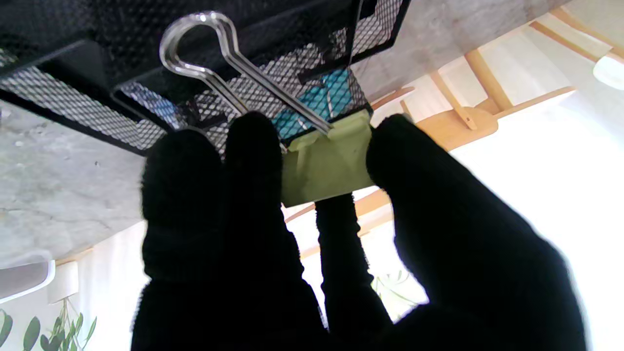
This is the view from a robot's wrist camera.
What depth does the camera see the surface at <597, 159> at?
Looks like 11.3 inches.
Please compare the surface at <340, 240> and the surface at <89, 186> and say which is nearer to the camera.
Looks like the surface at <340, 240>.
Tell me how far into the scene the surface at <405, 145> sits, measured from the camera.
Somewhere near 3.2 inches.
Estimate how far from the lens the surface at <374, 209> is.
I'd say 14.3 inches.
